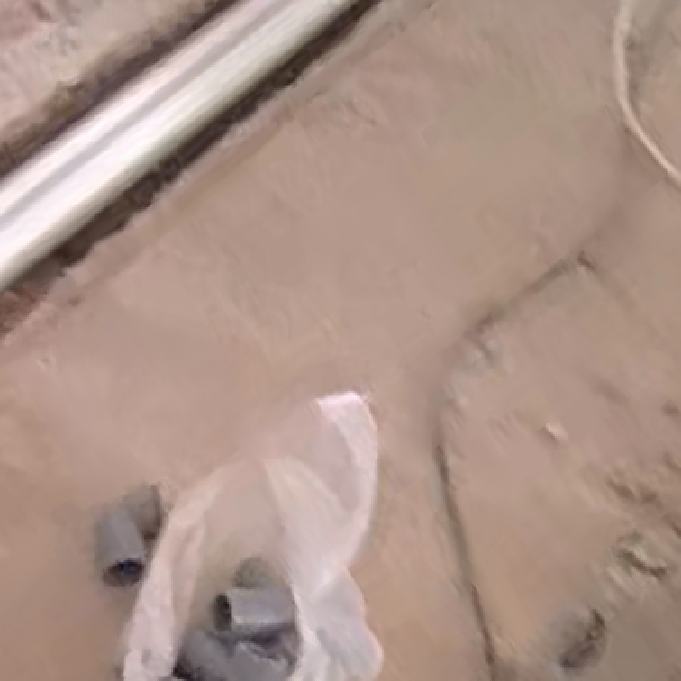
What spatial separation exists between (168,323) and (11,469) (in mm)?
188

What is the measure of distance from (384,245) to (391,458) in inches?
9.24

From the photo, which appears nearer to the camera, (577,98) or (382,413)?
(382,413)

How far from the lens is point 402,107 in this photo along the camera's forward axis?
46.57 inches

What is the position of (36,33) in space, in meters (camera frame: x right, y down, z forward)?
(-0.274, -0.277, 1.101)

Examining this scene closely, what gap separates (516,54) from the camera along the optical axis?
1.263 metres

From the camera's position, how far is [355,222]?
1.053 metres

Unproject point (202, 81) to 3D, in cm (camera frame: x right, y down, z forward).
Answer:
(-13.6, -25.4, 120.7)

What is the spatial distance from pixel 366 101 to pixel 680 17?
42.5 cm

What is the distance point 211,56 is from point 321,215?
27.3cm

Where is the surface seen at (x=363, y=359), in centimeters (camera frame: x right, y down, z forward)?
(1.7, 1.5, 93.9)

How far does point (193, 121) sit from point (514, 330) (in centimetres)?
40.5

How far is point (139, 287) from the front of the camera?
94.4 cm

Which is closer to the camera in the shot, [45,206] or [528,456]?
[528,456]

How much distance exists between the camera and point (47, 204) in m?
1.045

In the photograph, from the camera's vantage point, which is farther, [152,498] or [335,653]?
[152,498]

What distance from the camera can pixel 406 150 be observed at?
113.8cm

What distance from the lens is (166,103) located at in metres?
1.167

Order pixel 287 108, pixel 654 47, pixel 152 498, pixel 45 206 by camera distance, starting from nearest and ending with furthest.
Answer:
pixel 152 498 < pixel 45 206 < pixel 287 108 < pixel 654 47

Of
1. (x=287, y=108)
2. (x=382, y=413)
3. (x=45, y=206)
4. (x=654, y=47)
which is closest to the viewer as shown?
(x=382, y=413)

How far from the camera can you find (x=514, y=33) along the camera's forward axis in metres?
1.296

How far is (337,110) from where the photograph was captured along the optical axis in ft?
3.806

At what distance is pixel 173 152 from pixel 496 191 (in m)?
0.305
